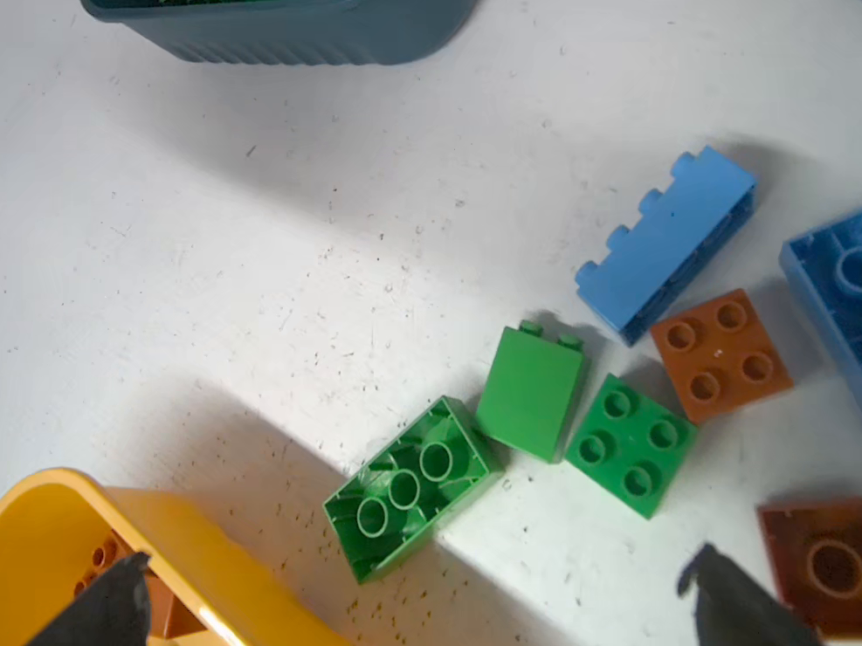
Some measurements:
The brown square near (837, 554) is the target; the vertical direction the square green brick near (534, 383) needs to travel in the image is down.
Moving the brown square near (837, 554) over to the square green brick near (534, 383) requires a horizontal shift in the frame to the left.
